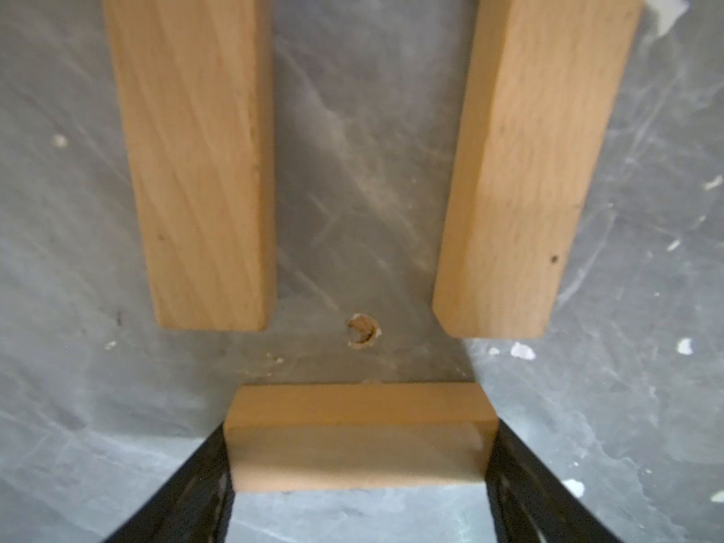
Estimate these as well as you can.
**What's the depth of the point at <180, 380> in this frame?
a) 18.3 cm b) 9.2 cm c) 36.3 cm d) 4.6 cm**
b)

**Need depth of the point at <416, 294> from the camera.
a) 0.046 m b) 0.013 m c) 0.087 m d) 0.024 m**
c)

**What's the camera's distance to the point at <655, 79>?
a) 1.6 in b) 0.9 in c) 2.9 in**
c)

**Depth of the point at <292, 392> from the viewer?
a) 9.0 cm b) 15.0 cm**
a)

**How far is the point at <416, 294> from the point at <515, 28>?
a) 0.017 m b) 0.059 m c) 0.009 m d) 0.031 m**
b)

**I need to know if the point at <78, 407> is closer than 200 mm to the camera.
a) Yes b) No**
a)

